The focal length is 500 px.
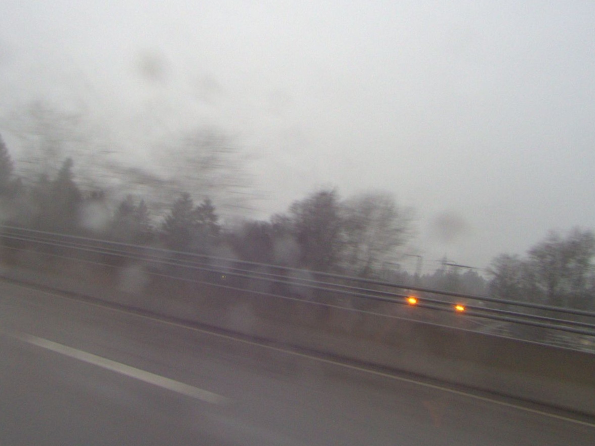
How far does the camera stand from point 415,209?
5092cm

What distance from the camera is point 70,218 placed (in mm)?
22908

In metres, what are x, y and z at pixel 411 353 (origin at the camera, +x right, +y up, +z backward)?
(1.79, -2.00, -8.11)

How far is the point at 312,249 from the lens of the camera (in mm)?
52038

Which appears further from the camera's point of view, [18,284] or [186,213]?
[186,213]

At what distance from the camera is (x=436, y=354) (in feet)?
26.1

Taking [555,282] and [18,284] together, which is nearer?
[18,284]

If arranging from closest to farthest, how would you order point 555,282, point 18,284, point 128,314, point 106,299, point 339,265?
1. point 128,314
2. point 106,299
3. point 18,284
4. point 339,265
5. point 555,282

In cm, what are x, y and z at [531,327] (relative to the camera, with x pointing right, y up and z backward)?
(332, -145, -755)

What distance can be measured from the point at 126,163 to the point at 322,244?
28.3 metres

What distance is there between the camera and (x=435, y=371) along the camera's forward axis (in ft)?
25.5

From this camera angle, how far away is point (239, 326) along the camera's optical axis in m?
9.26

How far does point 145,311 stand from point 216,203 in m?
9.65

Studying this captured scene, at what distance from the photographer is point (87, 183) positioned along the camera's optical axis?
71.7 ft

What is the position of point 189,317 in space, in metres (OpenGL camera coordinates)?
(-2.17, -1.81, -9.76)

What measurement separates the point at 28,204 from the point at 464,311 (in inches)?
881

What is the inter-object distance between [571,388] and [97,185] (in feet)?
66.0

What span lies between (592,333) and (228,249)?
15.6 meters

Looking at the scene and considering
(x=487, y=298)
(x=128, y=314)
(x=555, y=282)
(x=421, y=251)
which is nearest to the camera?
(x=487, y=298)

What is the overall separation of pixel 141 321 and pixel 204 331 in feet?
4.03

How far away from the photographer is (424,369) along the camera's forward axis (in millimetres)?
7892

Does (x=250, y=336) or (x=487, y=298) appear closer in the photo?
(x=487, y=298)

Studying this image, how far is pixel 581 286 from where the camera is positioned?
83948 mm
